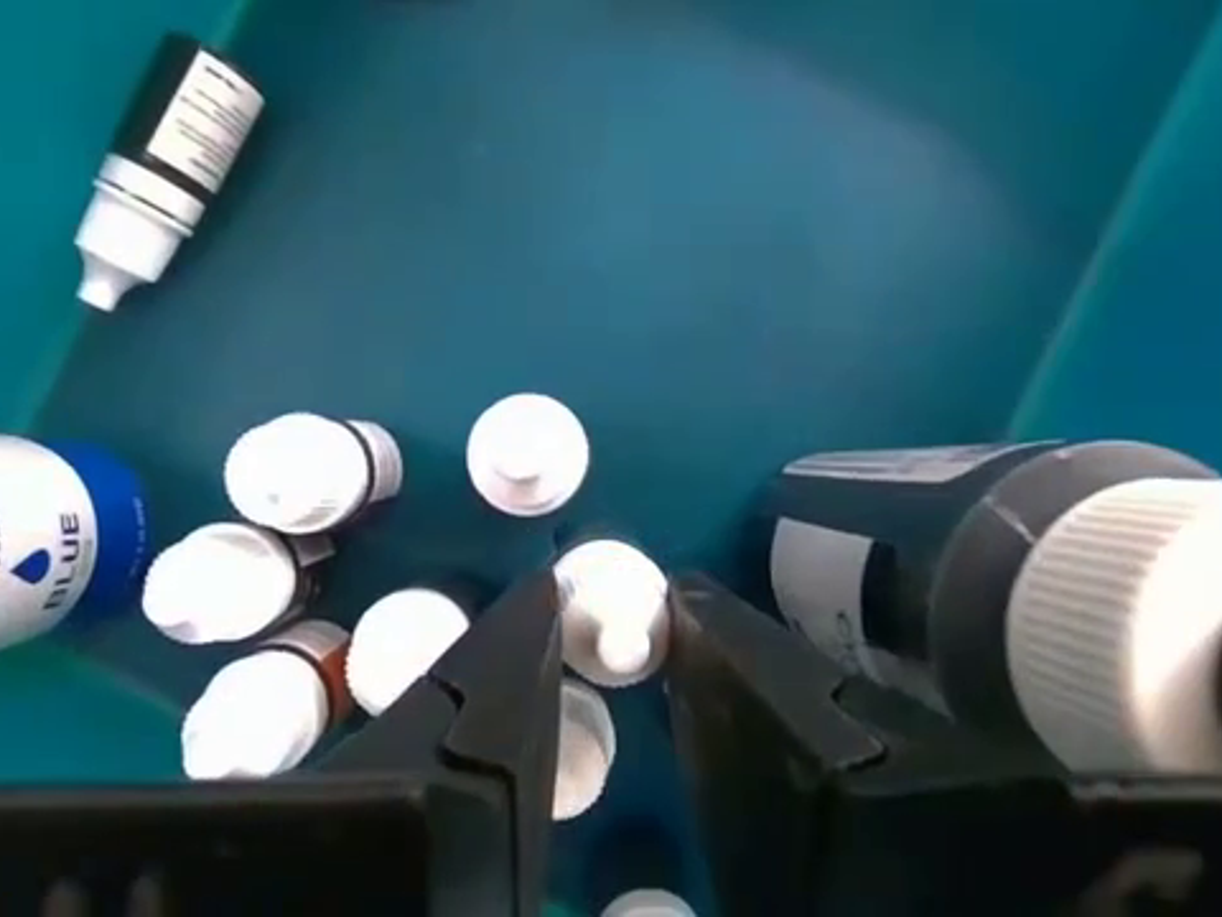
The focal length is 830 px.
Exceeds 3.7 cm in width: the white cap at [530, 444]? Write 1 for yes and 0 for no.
0
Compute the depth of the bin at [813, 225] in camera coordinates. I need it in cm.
15.5 cm.
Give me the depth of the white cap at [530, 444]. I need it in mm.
117 mm.
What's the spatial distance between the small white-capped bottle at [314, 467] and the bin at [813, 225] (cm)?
10.3 cm.
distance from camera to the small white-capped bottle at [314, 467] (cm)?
11.4 cm.
